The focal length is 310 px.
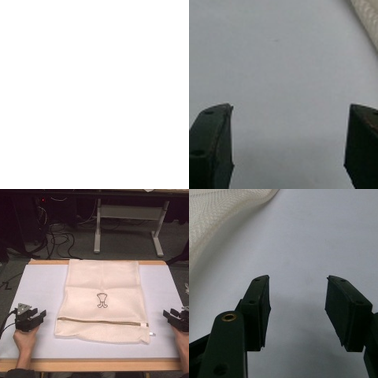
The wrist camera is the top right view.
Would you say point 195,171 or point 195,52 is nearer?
point 195,171

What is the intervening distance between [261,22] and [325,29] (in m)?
0.042

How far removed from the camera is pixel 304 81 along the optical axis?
0.170m

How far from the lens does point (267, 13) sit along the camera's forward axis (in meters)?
0.203

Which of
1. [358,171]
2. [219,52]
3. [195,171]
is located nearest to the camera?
[195,171]

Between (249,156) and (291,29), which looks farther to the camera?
(291,29)

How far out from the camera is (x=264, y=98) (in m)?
0.157

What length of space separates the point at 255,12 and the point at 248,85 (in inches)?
2.53

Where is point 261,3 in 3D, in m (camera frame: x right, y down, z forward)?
(-0.015, -0.060, 0.210)

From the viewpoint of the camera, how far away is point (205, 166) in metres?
0.071

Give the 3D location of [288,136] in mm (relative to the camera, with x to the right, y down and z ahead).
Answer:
(2, 20, 144)

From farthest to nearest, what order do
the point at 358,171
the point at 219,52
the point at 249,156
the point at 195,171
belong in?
the point at 219,52 > the point at 249,156 > the point at 358,171 > the point at 195,171

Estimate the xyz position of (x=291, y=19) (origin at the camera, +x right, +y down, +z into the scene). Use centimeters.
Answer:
(0.5, -4.8, 20.4)

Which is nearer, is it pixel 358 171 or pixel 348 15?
pixel 358 171

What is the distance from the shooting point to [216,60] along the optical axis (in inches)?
6.59

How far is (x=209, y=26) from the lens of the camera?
18.5 centimetres

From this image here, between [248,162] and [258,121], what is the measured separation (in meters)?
0.023

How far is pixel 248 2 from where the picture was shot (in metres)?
0.208

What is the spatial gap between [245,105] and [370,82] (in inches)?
2.89

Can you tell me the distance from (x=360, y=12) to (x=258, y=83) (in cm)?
9.7

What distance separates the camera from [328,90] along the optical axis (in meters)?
0.169

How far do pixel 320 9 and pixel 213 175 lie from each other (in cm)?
16.9

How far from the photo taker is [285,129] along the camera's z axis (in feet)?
0.482
